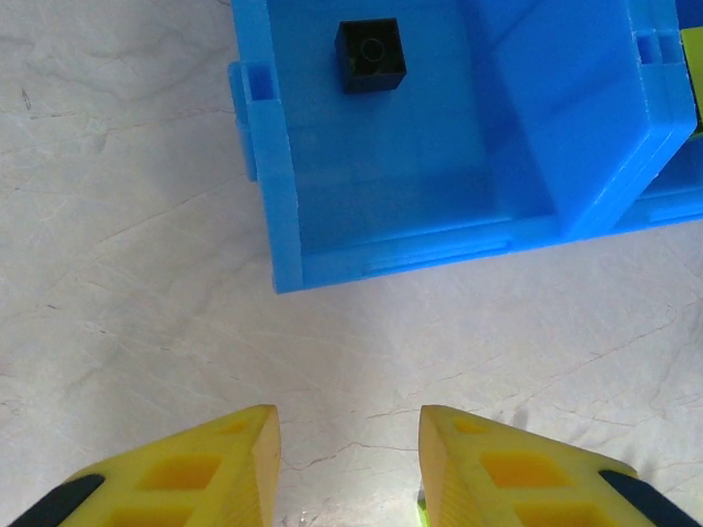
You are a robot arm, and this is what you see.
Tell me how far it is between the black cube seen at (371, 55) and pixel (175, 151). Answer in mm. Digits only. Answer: 118
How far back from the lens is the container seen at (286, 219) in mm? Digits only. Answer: 150
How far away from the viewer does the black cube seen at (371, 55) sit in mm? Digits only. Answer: 236
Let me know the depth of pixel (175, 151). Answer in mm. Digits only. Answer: 233
